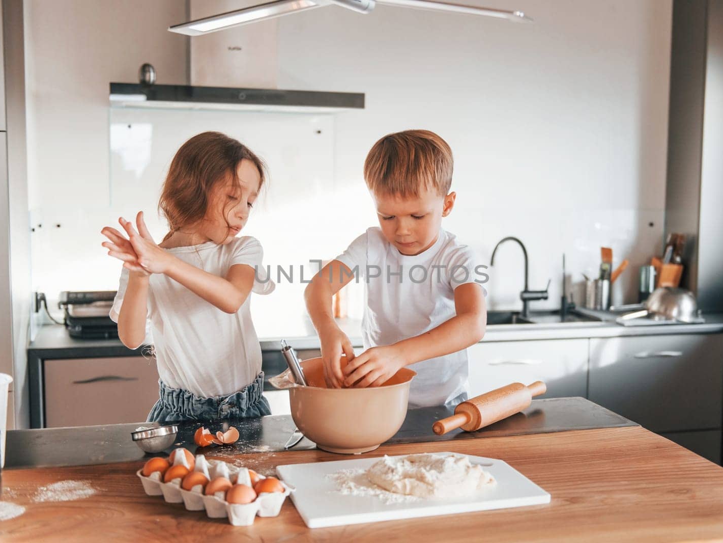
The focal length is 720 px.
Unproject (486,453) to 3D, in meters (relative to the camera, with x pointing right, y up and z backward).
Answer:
(0.20, -0.29, -1.16)

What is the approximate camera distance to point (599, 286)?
3024mm

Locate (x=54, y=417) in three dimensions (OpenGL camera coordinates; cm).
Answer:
(-97, -46, -228)

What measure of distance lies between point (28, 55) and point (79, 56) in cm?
22

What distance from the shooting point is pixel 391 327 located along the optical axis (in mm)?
1597

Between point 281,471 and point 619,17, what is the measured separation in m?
2.72

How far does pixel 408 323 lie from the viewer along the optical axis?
62.3 inches

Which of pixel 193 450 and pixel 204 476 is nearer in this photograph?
pixel 204 476

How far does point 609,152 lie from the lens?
10.2 feet

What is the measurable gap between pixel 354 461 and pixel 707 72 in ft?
8.55

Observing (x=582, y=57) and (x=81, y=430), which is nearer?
(x=81, y=430)

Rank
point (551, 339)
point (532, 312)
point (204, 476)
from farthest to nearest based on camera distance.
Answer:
point (532, 312) → point (551, 339) → point (204, 476)

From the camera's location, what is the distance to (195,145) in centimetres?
148

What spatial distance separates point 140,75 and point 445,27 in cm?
121

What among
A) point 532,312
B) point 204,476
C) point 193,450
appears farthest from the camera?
point 532,312

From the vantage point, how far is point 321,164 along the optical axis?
279 centimetres

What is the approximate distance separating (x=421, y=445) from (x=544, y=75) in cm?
222

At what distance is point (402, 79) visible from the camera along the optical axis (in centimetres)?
288

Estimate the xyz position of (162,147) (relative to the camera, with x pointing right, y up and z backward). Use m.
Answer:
(-0.73, 0.45, -2.62)

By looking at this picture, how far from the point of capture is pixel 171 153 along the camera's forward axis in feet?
8.65

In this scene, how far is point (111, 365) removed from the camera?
229 centimetres

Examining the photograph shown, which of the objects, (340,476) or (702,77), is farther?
(702,77)

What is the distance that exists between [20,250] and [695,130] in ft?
8.73
